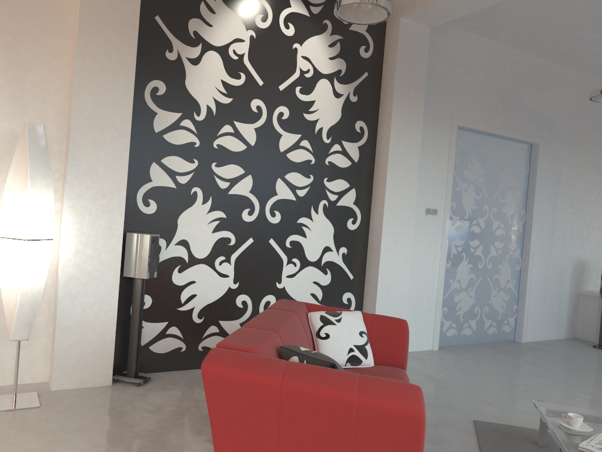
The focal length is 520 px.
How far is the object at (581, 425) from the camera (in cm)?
287.7
